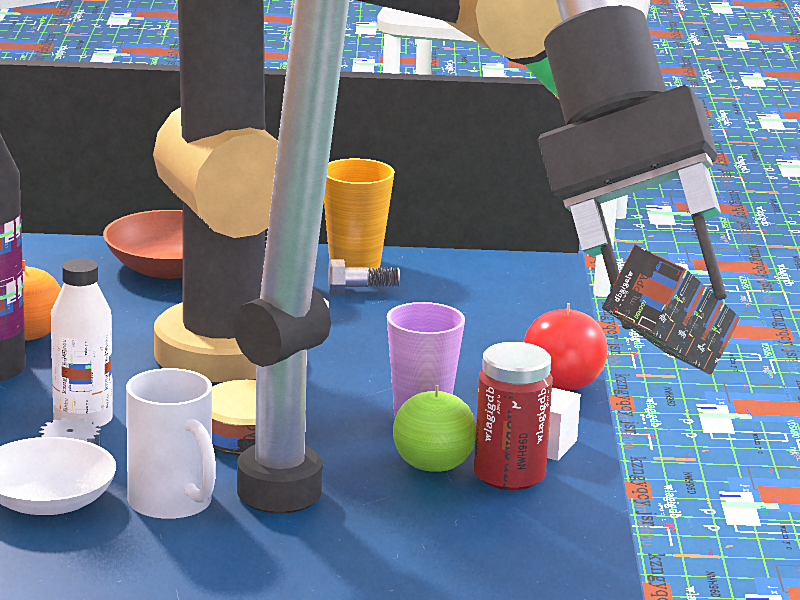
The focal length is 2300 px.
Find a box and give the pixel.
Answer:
[671,309]

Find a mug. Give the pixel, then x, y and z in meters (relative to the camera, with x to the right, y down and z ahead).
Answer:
[169,443], at (-0.182, 0.114, 1.821)

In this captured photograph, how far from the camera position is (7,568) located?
176.5 cm

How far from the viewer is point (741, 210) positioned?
435.5cm

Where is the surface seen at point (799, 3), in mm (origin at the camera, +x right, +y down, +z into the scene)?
(990, -735, 5706)

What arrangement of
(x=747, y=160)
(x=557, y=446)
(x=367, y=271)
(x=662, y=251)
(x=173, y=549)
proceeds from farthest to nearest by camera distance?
(x=747, y=160)
(x=662, y=251)
(x=367, y=271)
(x=557, y=446)
(x=173, y=549)

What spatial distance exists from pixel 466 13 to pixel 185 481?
47.7cm

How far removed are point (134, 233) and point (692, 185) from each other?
3.019 feet

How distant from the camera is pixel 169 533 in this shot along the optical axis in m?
1.82

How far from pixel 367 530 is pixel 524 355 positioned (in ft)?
0.64

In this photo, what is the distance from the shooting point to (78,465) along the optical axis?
190.0cm

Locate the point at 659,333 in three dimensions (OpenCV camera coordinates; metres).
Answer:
(0.167, 0.022, 1.483)

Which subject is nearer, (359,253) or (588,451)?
(588,451)

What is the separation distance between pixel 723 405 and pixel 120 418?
1727mm

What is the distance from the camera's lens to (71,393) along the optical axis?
6.478 ft

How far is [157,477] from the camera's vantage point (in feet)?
6.01

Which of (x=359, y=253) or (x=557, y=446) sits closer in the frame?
(x=557, y=446)

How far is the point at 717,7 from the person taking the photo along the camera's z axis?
564.5 cm

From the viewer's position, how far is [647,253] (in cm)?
147.9
